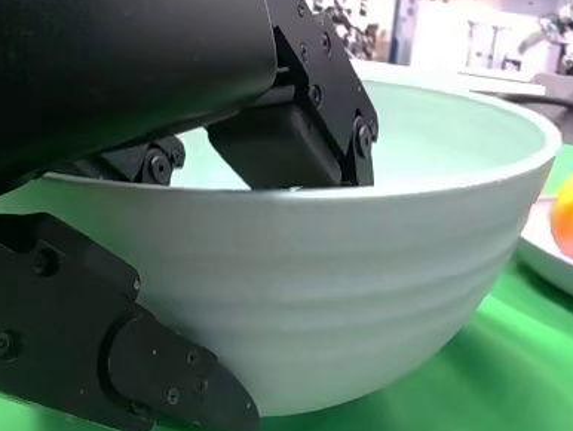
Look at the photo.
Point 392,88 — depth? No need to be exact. Somewhere near 32 centimeters.
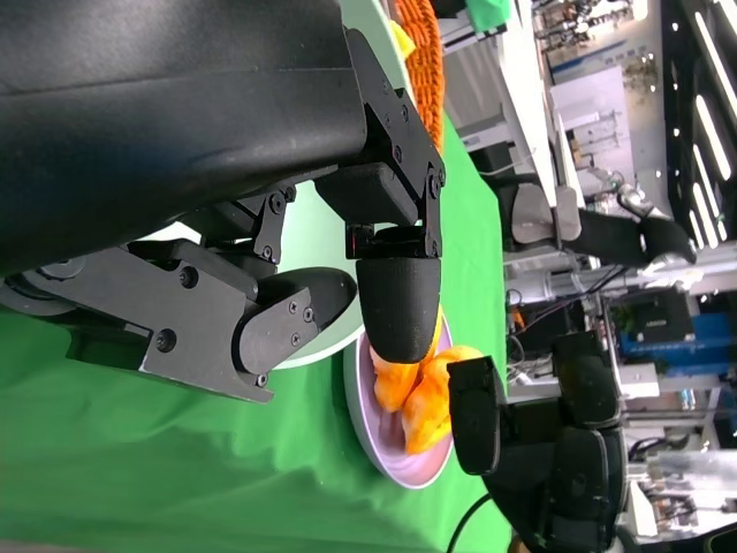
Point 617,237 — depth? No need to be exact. Somewhere near 204 centimeters.
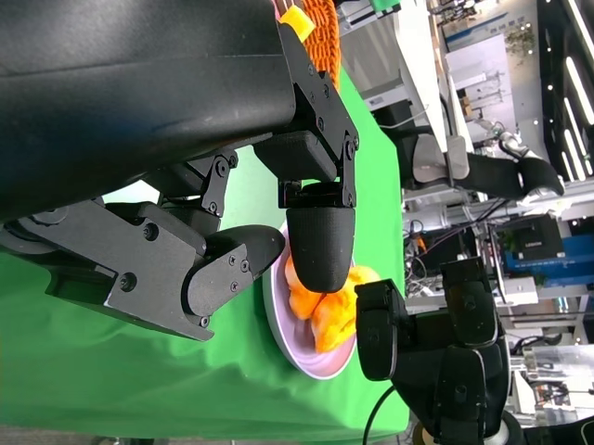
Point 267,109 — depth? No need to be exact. Somewhere near 8 centimeters.
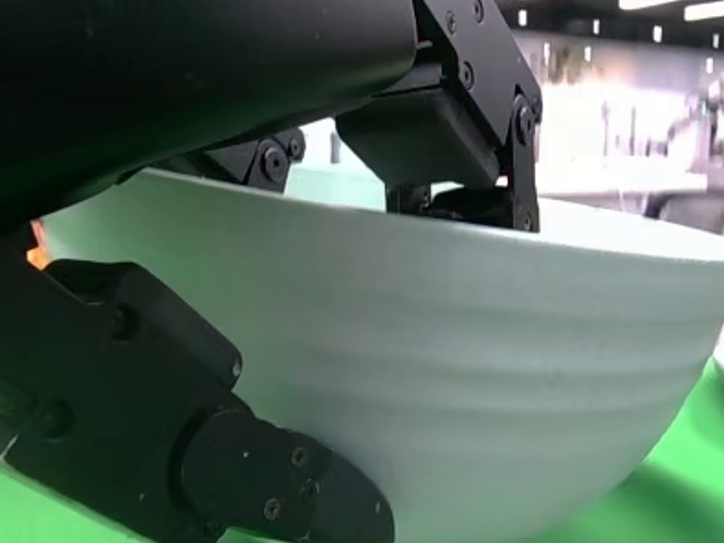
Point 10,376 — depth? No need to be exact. Somewhere near 9 centimeters.
